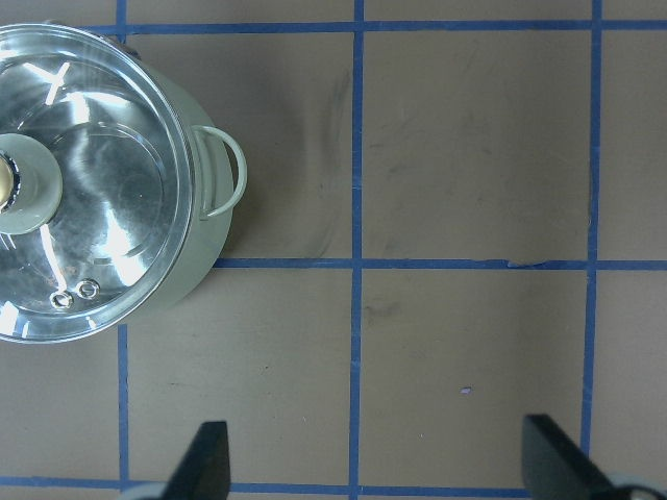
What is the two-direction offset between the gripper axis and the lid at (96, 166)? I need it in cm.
21.2 cm to the left / 10.5 cm up
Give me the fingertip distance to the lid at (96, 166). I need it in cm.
34.4 cm
